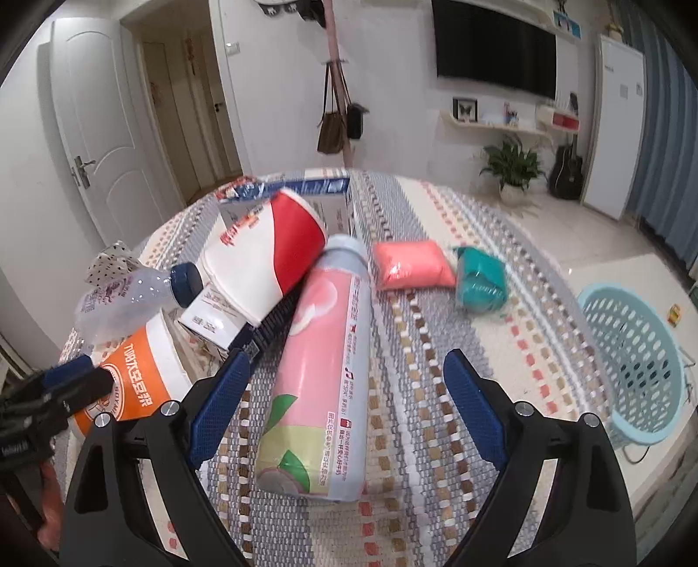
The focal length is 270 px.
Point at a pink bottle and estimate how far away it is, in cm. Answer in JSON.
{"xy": [323, 374], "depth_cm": 11.4}
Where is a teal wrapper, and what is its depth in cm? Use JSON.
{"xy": [480, 279], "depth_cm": 16.7}
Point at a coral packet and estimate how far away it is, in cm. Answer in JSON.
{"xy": [410, 264], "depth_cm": 19.5}
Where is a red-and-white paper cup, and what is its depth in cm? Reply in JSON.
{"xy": [271, 257], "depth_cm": 14.6}
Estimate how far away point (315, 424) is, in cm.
9.7
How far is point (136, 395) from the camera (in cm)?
10.3
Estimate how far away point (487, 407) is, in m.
0.070
